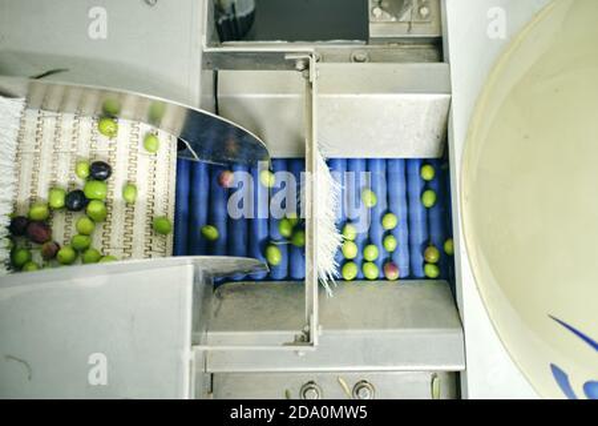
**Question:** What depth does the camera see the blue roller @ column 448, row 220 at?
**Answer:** approx. 90.3 centimetres

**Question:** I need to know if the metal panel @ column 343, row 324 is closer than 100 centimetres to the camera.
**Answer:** yes

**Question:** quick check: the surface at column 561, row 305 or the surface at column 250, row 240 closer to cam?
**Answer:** the surface at column 561, row 305

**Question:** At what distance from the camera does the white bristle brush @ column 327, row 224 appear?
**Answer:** approx. 82.5 centimetres

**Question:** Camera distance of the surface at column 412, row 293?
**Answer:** approx. 85.2 centimetres

